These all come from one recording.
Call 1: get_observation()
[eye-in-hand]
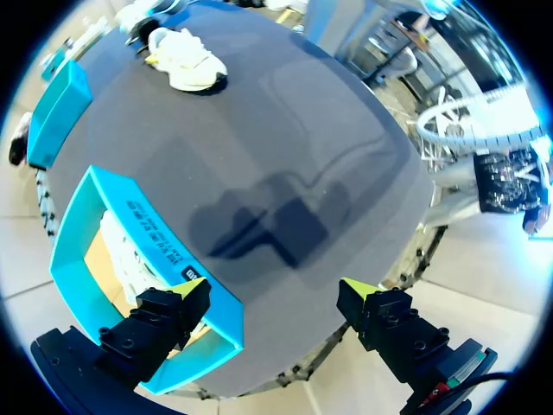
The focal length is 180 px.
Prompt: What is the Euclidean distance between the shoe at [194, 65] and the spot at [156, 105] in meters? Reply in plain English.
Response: The spot at [156, 105] lies at a distance from the shoe at [194, 65] of about 0.139m.

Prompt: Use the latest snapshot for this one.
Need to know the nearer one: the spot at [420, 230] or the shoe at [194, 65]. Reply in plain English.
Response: Depth-wise, of the spot at [420, 230] and the shoe at [194, 65], the nearer is the shoe at [194, 65].

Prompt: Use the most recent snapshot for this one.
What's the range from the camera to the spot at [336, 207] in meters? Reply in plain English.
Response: The spot at [336, 207] appears at a camera distance of 0.380m.

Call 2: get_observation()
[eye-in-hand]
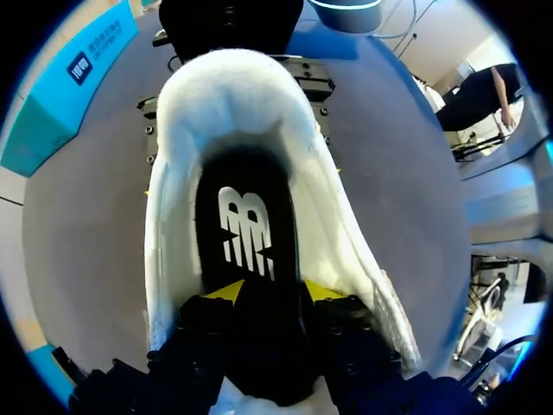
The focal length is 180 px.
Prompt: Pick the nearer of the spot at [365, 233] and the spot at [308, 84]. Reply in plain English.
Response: Out of the spot at [365, 233] and the spot at [308, 84], closest to the camera is the spot at [308, 84].

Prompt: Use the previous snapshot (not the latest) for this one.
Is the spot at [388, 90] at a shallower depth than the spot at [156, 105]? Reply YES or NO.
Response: NO

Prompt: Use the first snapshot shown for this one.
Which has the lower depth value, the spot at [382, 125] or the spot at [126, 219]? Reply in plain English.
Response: For the spot at [382, 125] versus the spot at [126, 219], closer to the camera is the spot at [126, 219].

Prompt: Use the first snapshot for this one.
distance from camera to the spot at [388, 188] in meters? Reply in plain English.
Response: In camera coordinates, the spot at [388, 188] has a depth of 0.407m.

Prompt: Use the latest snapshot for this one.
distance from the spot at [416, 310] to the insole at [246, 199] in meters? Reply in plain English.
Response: The straight-line distance between the spot at [416, 310] and the insole at [246, 199] is 0.238m.

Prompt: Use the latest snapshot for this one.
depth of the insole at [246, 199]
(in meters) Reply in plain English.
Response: The insole at [246, 199] sits 0.109m from the camera.

